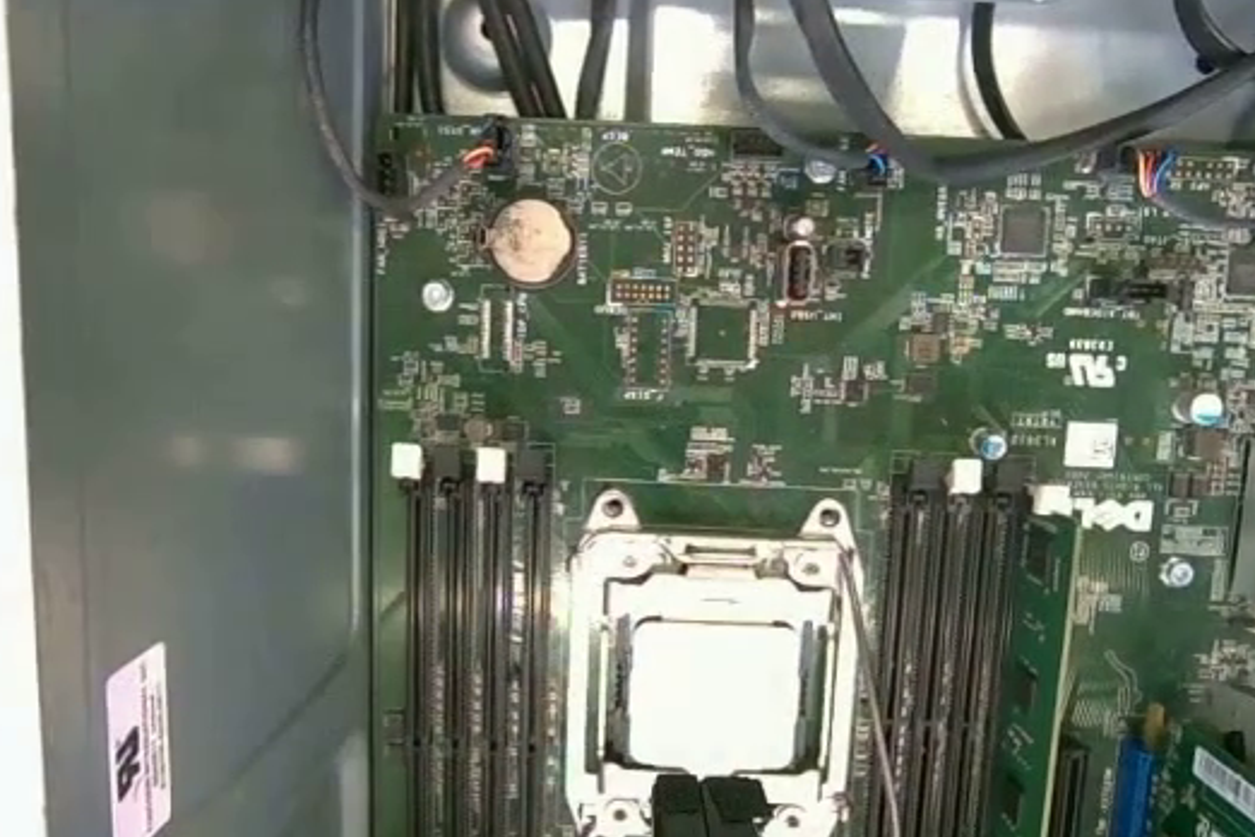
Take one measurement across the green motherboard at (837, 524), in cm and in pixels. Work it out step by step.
Physical size ≈ 22.7 cm
Endpoints: (375, 515), (1236, 532)
Apparent size = √((1236 − 375)² + (532 − 515)²) = 861 px
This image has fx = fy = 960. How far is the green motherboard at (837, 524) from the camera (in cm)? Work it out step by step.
Depth = focal length × physical size / apparent size = 960 × 22.7 / 861 = 25.3 cm
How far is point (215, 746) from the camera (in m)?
0.170
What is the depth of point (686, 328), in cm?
24.4
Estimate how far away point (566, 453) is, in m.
0.249
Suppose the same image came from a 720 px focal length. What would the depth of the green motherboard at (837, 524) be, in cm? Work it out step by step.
Depth = focal length × physical size / apparent size = 720 × 22.7 / 861 = 19.0 cm
